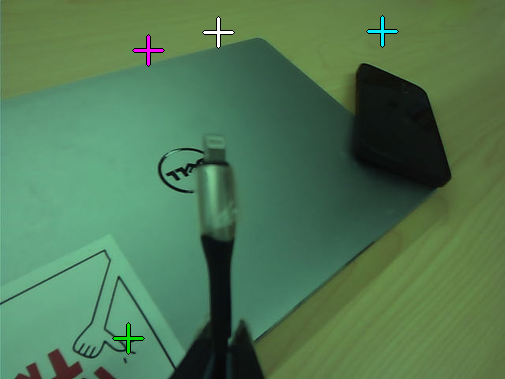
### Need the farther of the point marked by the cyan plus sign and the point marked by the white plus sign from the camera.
point marked by the cyan plus sign

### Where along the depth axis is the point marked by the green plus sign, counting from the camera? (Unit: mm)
172

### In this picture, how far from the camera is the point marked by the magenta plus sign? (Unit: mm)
350

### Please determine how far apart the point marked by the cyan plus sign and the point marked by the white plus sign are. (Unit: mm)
229

